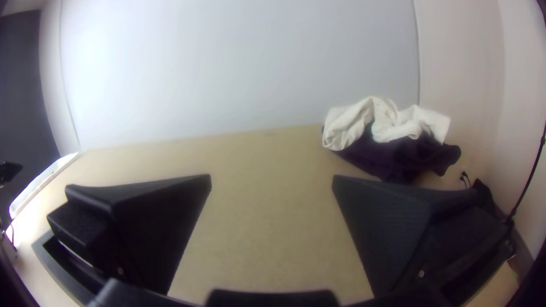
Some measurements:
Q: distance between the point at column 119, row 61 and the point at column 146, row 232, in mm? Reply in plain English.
The distance separating the point at column 119, row 61 and the point at column 146, row 232 is roughly 875 mm.
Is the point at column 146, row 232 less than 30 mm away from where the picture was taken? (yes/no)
no
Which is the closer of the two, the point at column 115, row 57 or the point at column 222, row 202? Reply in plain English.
Checking the point at column 115, row 57 against the point at column 222, row 202, the one with less depth is the point at column 222, row 202.
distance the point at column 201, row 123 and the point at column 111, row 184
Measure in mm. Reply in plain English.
Measured in 3D, the distance from the point at column 201, row 123 to the point at column 111, row 184 is 397 mm.
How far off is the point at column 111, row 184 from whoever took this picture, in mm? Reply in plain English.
The camera is separated from the point at column 111, row 184 by 351 mm.
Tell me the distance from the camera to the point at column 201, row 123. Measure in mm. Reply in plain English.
The camera is separated from the point at column 201, row 123 by 685 mm.
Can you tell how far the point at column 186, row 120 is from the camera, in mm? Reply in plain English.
The scene depth at the point at column 186, row 120 is 682 mm.
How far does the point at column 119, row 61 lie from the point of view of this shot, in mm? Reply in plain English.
From the viewpoint of this photo, the point at column 119, row 61 is 593 mm away.
